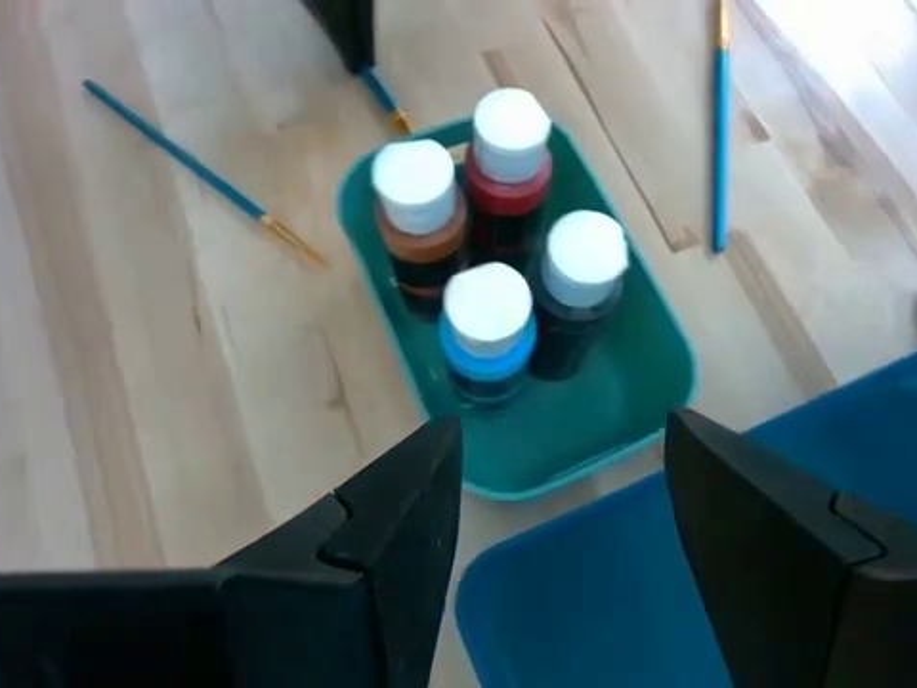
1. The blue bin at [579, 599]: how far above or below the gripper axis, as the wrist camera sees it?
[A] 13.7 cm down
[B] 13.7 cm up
A
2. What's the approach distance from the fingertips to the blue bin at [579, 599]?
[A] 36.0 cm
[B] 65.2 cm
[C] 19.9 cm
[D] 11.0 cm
D
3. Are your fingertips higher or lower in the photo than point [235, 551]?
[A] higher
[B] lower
A
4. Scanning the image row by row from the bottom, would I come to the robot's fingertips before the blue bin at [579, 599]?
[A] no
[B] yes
A
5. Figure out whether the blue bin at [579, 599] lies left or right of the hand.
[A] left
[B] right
B
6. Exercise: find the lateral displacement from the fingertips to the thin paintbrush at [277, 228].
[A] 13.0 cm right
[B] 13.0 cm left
B
